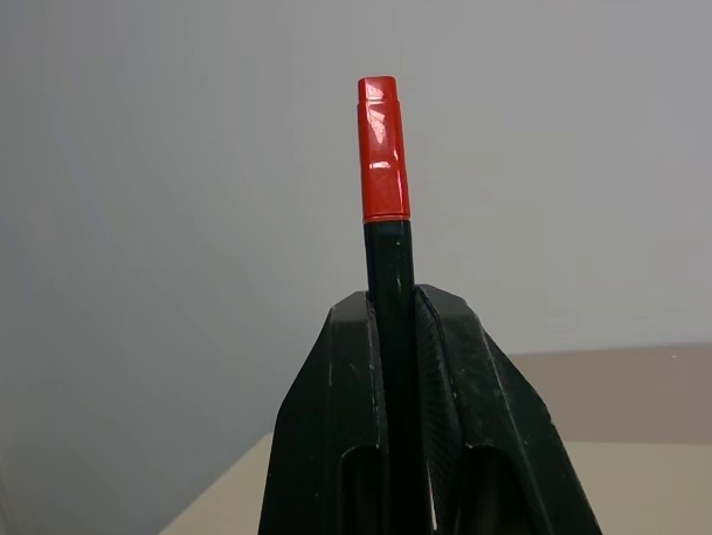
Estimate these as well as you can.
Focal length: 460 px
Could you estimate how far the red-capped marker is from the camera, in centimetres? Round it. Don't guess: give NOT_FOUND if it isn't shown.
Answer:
10 centimetres
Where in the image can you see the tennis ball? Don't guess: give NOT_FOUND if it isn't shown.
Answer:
NOT_FOUND
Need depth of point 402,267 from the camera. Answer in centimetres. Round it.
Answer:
9 centimetres
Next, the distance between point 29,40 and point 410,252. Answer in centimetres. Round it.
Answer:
95 centimetres
